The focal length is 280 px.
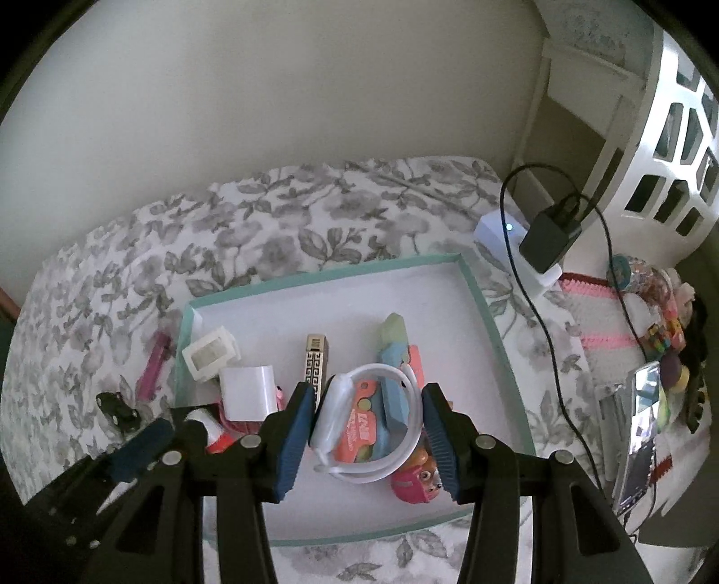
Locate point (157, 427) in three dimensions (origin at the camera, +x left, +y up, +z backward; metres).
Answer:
(0.132, -0.071, -0.129)

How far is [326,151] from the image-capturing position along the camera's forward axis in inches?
16.84

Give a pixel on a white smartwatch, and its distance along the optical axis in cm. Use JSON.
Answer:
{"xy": [327, 418], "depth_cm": 10.8}

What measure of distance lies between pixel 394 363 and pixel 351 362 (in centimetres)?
5.0

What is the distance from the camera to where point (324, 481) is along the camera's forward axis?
19.6 cm

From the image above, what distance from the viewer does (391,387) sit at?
200 millimetres

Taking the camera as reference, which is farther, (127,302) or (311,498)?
(127,302)

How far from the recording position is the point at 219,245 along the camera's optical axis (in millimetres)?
326

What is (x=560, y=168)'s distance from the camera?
0.32 m

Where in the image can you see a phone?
[642, 426]

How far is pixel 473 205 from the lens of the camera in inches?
13.78

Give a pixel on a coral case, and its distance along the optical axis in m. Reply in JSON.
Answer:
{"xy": [359, 431], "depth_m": 0.196}

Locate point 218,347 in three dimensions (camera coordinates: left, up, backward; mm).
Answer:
(132, -29, -226)

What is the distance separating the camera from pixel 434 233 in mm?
320

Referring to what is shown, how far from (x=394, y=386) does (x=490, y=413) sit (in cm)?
9.6

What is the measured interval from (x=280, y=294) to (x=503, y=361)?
0.22m

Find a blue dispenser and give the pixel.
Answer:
[396, 359]

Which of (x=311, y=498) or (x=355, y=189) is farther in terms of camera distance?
(x=355, y=189)

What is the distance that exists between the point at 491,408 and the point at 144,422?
1.172 feet

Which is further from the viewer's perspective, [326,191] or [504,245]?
[326,191]

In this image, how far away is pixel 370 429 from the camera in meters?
0.20
